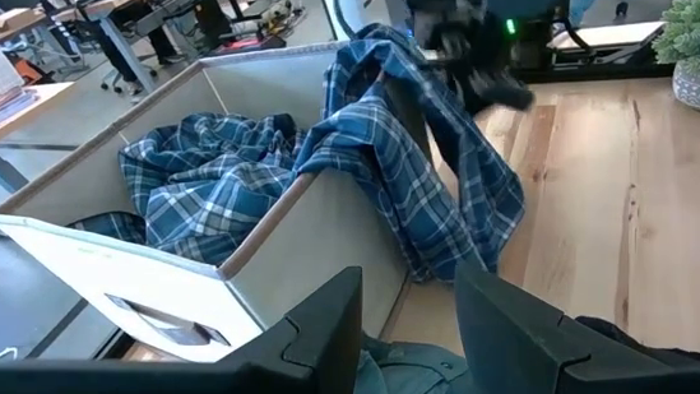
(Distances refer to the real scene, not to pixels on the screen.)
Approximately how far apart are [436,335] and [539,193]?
0.214 m

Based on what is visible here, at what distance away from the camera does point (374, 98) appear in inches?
11.95

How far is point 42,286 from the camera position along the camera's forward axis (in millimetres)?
2206

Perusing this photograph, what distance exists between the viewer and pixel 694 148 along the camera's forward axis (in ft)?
1.468

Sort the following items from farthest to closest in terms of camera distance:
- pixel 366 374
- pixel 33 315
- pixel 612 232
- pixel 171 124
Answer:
1. pixel 33 315
2. pixel 171 124
3. pixel 612 232
4. pixel 366 374

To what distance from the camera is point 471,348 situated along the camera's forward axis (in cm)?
9.0

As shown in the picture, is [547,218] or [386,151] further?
[547,218]

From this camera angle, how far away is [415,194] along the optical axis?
1.010 feet

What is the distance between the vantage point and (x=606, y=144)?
494 mm

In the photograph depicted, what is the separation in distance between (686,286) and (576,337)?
376mm

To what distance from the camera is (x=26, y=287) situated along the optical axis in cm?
224.9

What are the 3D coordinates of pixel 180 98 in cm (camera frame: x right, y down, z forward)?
(-20.4, -11.8, 51.0)

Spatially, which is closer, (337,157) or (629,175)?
(337,157)

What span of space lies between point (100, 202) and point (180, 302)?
20.4 centimetres

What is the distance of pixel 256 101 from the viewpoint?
0.528 meters

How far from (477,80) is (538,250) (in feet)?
0.594

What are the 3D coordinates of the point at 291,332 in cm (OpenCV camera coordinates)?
(-0.9, 2.2, 6.7)
